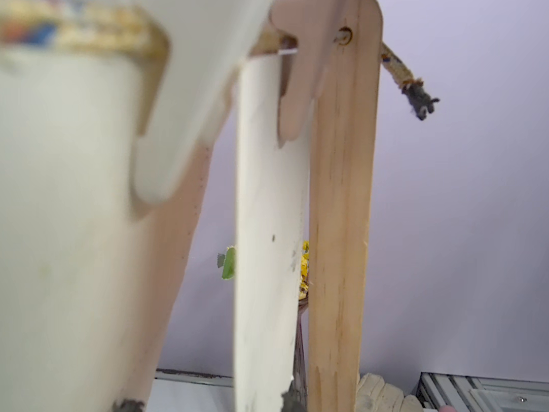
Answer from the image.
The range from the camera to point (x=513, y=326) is six hundred twenty-five millimetres.
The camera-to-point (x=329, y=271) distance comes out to one hundred eighty-one millimetres.
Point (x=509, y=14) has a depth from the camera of five hundred millimetres.
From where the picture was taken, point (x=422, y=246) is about five hundred seventy-nine millimetres away.
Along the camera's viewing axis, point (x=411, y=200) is five hundred fifty-nine millimetres out.
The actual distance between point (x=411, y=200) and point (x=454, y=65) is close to one hundred seventy-six millimetres.
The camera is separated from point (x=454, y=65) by five hundred twelve millimetres.
